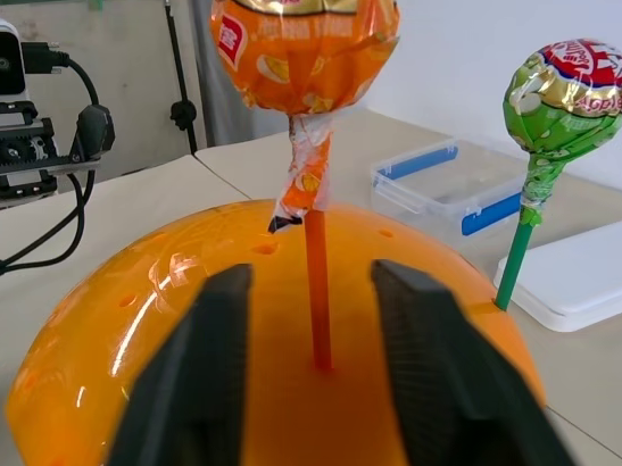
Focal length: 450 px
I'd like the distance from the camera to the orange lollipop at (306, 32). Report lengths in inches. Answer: About 3.1 inches
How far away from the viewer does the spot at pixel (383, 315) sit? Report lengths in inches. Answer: About 3.5 inches
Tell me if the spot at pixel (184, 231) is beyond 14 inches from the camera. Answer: No
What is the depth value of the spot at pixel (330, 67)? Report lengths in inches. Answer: About 3.2 inches
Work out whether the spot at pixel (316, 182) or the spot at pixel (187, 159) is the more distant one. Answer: The spot at pixel (187, 159)
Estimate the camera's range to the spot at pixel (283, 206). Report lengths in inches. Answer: About 3.8 inches
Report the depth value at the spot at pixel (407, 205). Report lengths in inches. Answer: About 19.0 inches
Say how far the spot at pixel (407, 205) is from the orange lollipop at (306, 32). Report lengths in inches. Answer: About 16.4 inches
